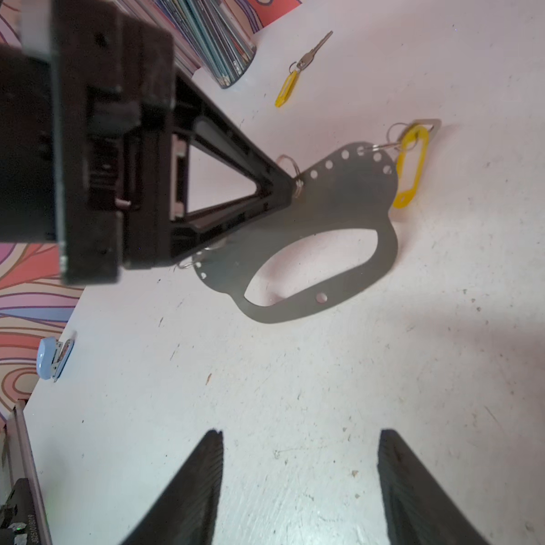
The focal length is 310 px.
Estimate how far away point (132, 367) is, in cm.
35.4
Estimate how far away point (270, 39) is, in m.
0.476
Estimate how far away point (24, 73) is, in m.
0.089
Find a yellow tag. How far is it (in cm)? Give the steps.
Pixel: (293, 75)
Opposite edges: (278, 107), (296, 70)
Size in pixels = sqrt((296 - 278)^2 + (107 - 70)^2) = 41 px
Physical size ≈ 5.0 cm
Distance from the camera = focal length * physical size / size in pixels = 310 * 5.0 / 41 = 37.8 cm
